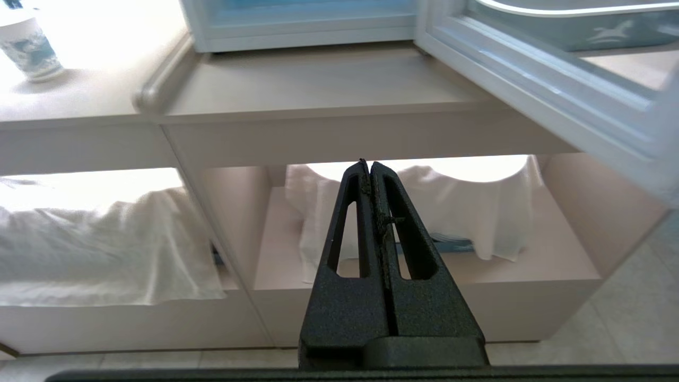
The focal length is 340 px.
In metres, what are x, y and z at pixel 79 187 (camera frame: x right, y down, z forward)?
(-0.618, -0.011, 0.815)

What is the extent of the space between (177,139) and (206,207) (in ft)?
0.512

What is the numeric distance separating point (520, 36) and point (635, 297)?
4.050 feet

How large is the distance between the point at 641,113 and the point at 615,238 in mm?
609

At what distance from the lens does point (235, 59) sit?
1.812 ft

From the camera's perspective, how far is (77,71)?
0.558 meters

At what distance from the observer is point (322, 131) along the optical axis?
1.556ft

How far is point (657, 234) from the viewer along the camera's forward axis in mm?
1301

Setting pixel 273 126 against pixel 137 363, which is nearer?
pixel 273 126

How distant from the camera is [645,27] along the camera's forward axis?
19.68 inches

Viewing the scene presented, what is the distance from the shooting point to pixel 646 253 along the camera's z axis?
4.129 feet

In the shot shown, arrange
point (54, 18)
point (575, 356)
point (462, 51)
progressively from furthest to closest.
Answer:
1. point (575, 356)
2. point (54, 18)
3. point (462, 51)

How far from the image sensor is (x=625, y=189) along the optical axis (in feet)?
2.337

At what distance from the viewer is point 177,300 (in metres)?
0.840

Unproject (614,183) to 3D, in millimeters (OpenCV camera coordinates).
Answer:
(596, -17, 746)

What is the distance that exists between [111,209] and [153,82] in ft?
1.488

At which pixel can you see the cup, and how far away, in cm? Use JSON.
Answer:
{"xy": [29, 50], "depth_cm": 50.7}

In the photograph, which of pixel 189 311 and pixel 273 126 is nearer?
pixel 273 126
